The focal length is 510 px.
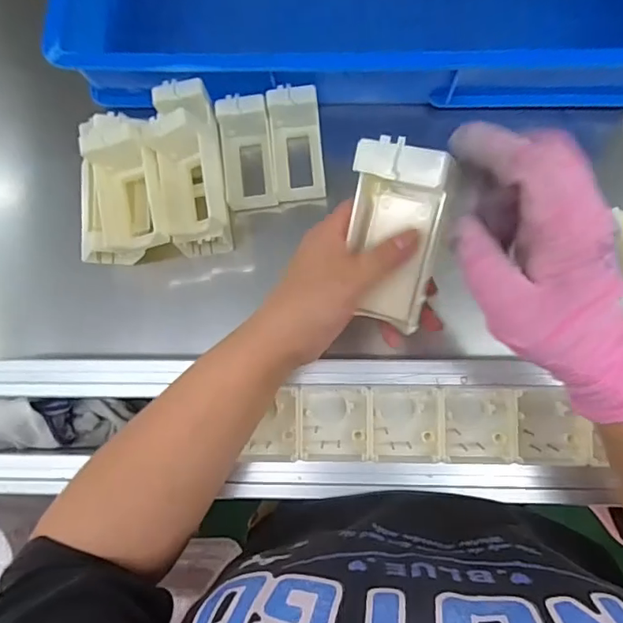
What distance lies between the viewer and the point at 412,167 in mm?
262

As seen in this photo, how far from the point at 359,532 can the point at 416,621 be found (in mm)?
76

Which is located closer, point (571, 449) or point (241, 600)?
point (241, 600)

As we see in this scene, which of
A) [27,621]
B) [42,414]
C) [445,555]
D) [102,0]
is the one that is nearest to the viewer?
[27,621]

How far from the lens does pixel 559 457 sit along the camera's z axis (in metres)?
0.36

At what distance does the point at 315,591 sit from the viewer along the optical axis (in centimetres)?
23.9

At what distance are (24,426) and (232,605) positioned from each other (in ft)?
0.80

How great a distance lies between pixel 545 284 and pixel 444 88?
376 mm

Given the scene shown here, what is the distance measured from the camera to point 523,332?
0.800ft

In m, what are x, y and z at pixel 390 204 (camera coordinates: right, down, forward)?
(0.047, -0.063, 0.302)

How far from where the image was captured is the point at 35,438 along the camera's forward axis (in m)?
0.40

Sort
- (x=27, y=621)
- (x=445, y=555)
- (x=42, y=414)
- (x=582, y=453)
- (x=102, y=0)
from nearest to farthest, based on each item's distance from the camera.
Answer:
(x=27, y=621) < (x=445, y=555) < (x=582, y=453) < (x=42, y=414) < (x=102, y=0)

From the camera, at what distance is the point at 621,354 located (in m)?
0.25

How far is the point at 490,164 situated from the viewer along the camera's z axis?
9.28 inches

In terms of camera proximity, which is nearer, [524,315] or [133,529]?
[524,315]

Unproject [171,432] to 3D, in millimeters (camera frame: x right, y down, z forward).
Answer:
(-82, 71, 298)

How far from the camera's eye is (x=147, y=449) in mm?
297

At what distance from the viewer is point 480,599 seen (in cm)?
23.2

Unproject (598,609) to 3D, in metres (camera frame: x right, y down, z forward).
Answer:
(0.128, 0.132, 0.227)

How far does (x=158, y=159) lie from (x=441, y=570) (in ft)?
1.34

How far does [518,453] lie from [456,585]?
0.14 metres

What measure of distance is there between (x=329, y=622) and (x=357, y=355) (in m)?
0.24

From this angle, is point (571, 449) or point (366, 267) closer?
point (366, 267)
